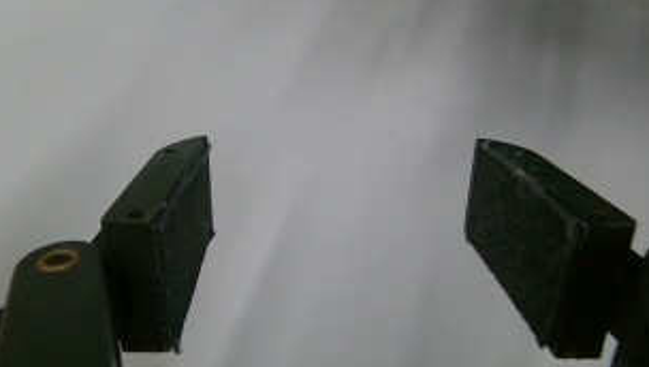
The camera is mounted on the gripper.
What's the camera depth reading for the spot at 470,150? About 23.7 centimetres.
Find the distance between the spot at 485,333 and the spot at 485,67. About 14.6 centimetres.
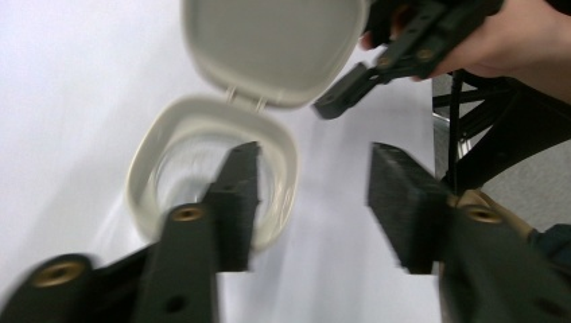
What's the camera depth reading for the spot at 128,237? About 19.9 centimetres.
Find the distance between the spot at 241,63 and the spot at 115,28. About 19.0 centimetres.
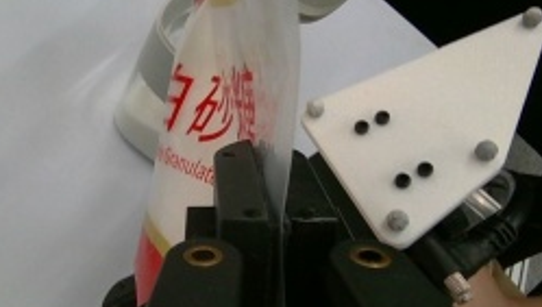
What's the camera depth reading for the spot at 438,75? About 15.3 centimetres.
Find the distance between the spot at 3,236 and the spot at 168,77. About 13.0 centimetres.
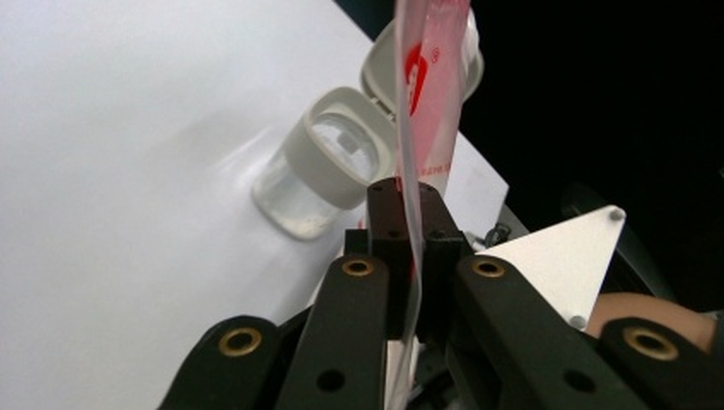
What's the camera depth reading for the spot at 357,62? About 47.2 centimetres.
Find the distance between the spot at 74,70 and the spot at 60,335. About 18.7 centimetres.
